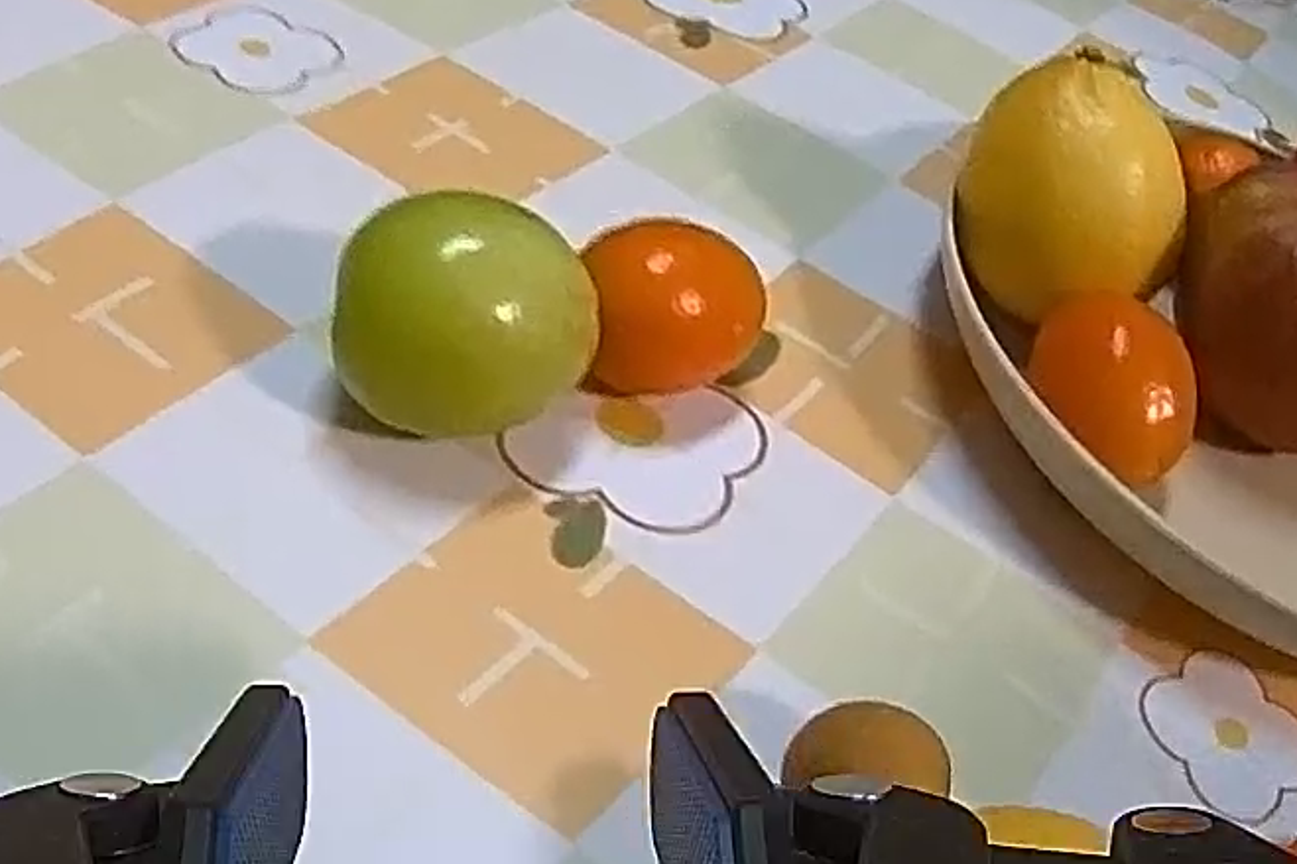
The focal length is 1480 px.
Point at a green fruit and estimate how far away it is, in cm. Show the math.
Location: (461, 302)
Endpoints: (333, 313), (595, 313)
Apparent size = 595 − 333 = 262 px
Real size ≈ 4.6 cm
Depth = focal length × real size ÷ apparent size = 1480 × 4.6 ÷ 262 = 26.0 cm
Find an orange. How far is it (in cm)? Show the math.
Location: (679, 294)
Endpoints: (671, 220), (680, 393)
Apparent size = √((680 − 671)² + (393 − 220)²) = 173 px
Real size ≈ 3.3 cm
Depth = focal length × real size ÷ apparent size = 1480 × 3.3 ÷ 173 = 28.2 cm
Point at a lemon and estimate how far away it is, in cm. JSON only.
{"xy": [1073, 195], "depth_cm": 29.7}
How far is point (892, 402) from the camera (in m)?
0.309
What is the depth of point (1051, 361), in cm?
28.8
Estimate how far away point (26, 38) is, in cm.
35.4
